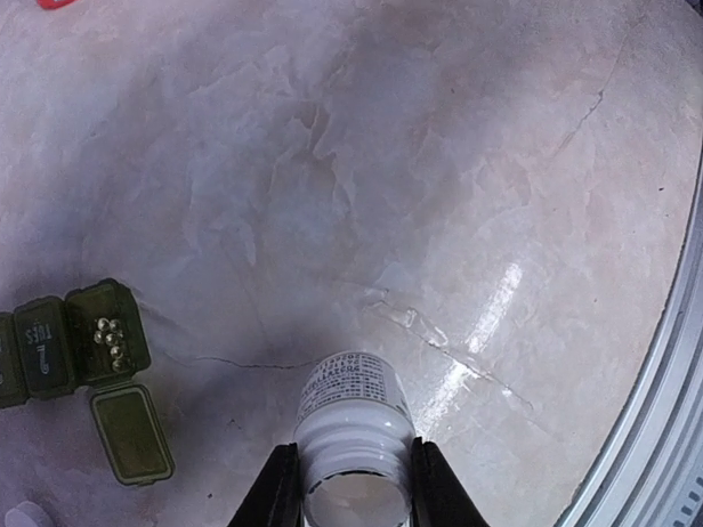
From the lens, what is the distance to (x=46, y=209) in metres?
0.16

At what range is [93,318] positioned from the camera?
5.49 inches

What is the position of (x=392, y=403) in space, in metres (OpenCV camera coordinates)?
(0.010, 0.035, 0.097)

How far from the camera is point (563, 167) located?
0.628ft

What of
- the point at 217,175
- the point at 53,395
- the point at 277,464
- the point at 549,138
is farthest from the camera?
the point at 549,138

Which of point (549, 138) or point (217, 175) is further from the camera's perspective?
point (549, 138)

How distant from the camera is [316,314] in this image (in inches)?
6.63

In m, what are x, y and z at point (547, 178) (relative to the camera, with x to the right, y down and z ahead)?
(0.101, -0.044, 0.189)

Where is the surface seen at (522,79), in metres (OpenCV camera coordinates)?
(0.096, -0.104, 0.197)

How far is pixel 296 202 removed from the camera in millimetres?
174

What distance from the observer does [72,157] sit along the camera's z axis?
16.6cm

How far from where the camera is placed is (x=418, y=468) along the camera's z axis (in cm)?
8.0

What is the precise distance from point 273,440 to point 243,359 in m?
0.04

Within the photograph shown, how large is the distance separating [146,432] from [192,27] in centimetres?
20.1

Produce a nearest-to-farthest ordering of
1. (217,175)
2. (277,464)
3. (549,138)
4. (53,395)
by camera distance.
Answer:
(277,464) < (53,395) < (217,175) < (549,138)

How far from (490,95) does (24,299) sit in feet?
0.86

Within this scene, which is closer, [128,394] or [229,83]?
[128,394]

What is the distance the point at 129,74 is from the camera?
0.576ft

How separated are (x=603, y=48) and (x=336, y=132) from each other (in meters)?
0.20

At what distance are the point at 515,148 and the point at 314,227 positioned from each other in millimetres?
110

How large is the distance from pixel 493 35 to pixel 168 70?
7.19 inches

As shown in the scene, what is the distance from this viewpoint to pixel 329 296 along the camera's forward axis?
17.0cm

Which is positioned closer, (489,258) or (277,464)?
(277,464)
